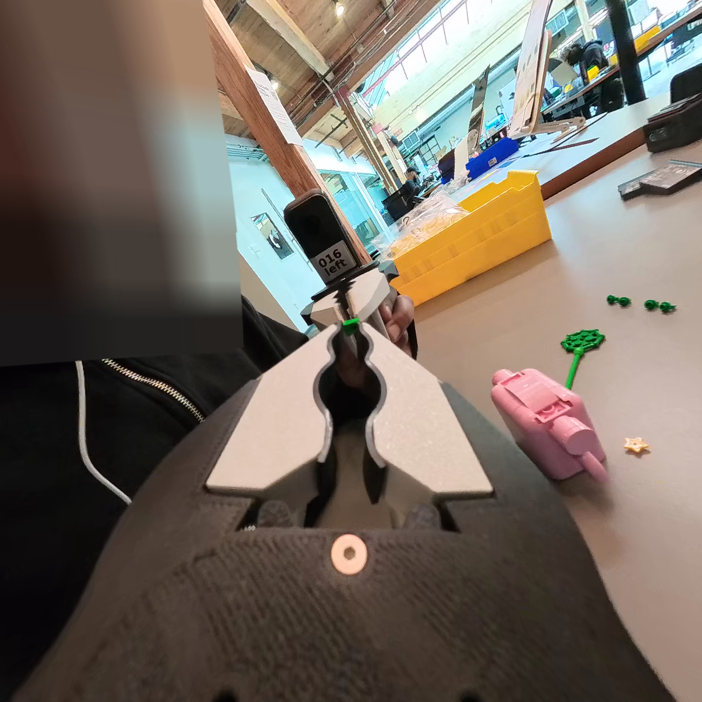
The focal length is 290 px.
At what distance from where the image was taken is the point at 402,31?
178.52 inches

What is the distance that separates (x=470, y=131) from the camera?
203.4cm

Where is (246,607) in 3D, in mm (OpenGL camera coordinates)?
(-16, -38, -44)

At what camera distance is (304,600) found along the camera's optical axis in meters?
0.045

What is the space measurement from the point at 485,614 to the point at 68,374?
284 millimetres

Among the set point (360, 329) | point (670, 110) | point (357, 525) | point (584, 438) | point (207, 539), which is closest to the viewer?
point (207, 539)

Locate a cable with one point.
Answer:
(93,464)

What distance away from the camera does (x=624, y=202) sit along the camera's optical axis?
417 millimetres

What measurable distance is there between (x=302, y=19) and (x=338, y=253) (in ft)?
18.011

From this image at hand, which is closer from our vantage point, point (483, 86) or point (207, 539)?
point (207, 539)

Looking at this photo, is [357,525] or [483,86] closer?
[357,525]

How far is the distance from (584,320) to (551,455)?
0.565 feet

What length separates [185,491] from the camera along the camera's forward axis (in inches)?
2.48

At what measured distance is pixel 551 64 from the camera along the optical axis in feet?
10.915

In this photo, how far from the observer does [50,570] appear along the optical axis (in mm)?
163

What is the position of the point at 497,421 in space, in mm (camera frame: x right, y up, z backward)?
(118, -57, -237)

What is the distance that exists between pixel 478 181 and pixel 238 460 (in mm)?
1778

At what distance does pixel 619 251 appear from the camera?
33.0 centimetres

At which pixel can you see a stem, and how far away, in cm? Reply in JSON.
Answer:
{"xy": [575, 367], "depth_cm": 23.1}

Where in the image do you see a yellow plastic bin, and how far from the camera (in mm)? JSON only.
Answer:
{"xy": [475, 235], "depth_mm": 476}
